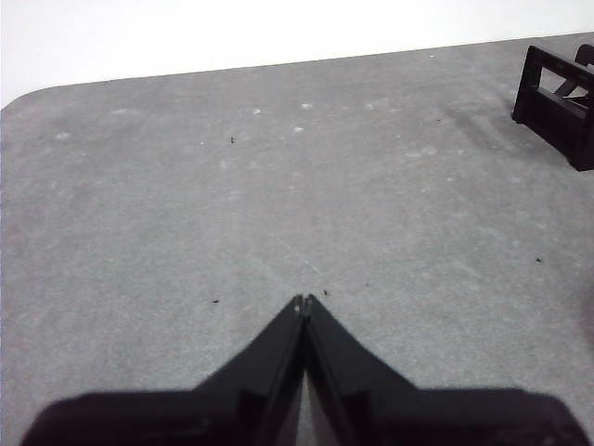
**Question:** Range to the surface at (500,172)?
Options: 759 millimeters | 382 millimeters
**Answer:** 382 millimeters

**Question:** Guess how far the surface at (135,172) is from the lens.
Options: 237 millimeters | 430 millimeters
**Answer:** 430 millimeters

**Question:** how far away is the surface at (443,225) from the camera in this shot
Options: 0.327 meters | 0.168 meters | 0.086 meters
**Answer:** 0.327 meters

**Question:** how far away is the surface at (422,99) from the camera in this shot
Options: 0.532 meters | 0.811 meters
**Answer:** 0.532 meters

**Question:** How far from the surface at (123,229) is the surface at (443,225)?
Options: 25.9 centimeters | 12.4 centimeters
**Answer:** 25.9 centimeters

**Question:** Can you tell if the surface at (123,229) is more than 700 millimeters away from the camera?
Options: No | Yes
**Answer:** No

